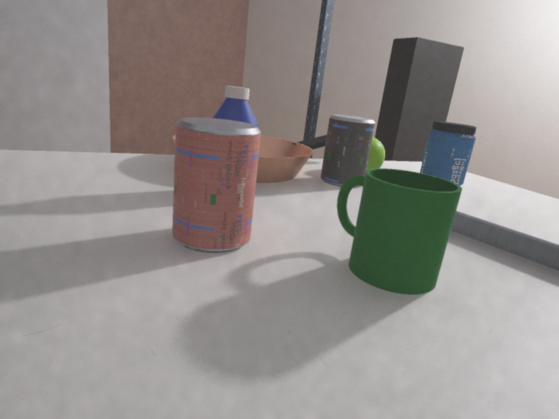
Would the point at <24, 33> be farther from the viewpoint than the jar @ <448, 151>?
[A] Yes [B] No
[A]
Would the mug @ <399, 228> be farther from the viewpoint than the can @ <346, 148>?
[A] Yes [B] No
[B]
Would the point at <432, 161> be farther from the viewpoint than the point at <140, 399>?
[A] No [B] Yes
[B]
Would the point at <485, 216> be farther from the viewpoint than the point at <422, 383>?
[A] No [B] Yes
[B]
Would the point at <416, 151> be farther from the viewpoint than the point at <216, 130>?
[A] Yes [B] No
[A]
